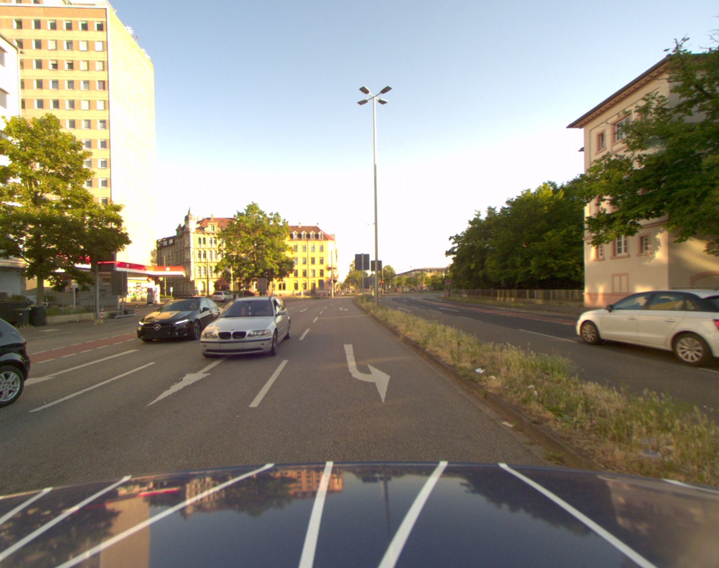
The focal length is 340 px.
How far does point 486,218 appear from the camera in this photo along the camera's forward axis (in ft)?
132

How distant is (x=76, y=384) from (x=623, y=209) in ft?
75.0

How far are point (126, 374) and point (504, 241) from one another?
32468mm

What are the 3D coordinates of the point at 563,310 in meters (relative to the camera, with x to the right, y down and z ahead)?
(13.22, 1.80, 23.46)

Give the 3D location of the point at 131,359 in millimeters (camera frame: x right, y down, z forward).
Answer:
(-6083, 1990, 8332)

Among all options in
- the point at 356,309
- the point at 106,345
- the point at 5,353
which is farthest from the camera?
the point at 356,309

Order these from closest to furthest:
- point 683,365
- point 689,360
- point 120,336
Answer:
point 689,360
point 683,365
point 120,336

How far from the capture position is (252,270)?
5292 centimetres

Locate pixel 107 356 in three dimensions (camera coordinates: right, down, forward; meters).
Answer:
(-7.18, 2.04, 8.85)

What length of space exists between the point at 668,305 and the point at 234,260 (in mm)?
60939

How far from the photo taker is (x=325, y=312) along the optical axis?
934 inches

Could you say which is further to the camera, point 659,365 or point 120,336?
point 120,336

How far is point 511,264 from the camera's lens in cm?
3263

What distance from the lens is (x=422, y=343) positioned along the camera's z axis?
843cm

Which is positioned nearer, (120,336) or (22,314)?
(120,336)

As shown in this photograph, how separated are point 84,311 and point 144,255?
40.1 meters

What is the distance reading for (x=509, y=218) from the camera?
33.7 metres

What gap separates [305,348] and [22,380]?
601 cm

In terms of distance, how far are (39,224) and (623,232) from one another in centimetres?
2826

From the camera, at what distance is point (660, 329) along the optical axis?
7.29 meters

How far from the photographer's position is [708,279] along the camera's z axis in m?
19.1

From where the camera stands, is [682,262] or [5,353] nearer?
[5,353]

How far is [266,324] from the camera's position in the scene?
8091 millimetres
